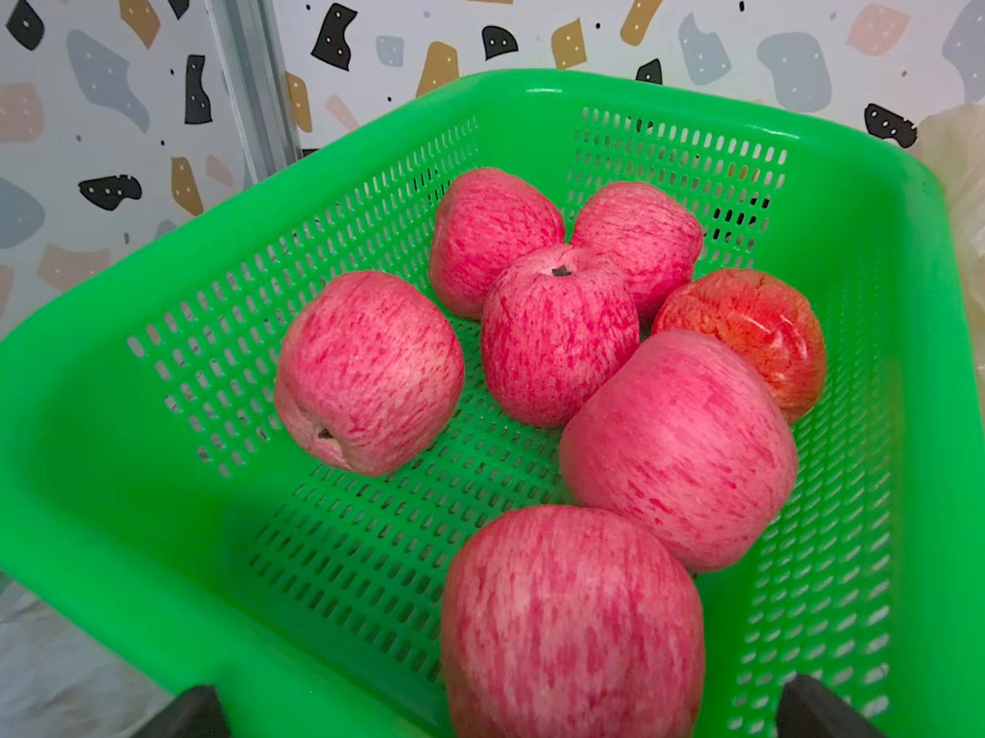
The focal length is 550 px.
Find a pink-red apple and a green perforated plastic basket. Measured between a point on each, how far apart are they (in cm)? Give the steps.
Pink-red apple: pixel (574, 609), depth ≈ 12.4 cm
Green perforated plastic basket: pixel (250, 568), depth ≈ 21.7 cm
Gap in the image plane ≈ 11.7 cm
Depth gap = 21.7 - 12.4 = 9.3 cm
Straight-line distance = √(gap in the image plane² + depth gap²) = √(11.7² + 9.3²) = 14.9 cm
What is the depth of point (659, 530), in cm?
16.4
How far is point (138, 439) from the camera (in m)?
0.185
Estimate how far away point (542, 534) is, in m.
0.137
